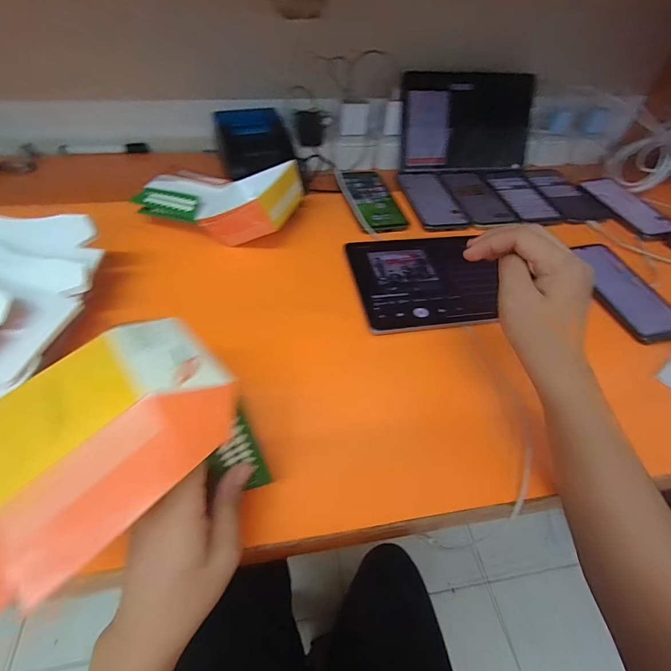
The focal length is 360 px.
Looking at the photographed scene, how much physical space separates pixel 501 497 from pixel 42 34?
0.844 meters

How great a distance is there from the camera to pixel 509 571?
934 mm

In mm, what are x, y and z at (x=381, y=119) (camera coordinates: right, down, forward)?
(83, -394, 661)

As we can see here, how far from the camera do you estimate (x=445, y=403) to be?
0.371 metres

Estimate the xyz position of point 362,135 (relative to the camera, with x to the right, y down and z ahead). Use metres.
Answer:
(0.050, -0.366, 0.662)

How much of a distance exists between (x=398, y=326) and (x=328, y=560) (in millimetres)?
836

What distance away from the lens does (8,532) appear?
17.2 centimetres

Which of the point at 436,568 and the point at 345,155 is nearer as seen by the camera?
the point at 345,155

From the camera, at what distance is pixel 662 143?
64.3 centimetres

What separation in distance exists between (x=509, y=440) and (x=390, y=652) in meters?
0.515

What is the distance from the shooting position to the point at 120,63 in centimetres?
59.0

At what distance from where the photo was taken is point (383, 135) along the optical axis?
2.210 feet

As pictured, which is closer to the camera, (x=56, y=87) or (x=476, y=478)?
(x=476, y=478)

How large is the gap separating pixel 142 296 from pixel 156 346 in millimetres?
250

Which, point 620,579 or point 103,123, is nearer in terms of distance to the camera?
point 620,579

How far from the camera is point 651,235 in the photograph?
0.588 meters

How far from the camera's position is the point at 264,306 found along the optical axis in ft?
1.537

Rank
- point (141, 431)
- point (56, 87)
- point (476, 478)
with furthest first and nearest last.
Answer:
point (56, 87) > point (476, 478) > point (141, 431)

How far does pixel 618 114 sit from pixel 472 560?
3.601 ft

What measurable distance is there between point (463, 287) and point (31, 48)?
2.357ft

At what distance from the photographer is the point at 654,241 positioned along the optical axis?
0.585 meters

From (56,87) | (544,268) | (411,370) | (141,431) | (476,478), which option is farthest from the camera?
(56,87)

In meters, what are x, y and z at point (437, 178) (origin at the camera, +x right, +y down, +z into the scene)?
(0.179, -0.278, 0.639)
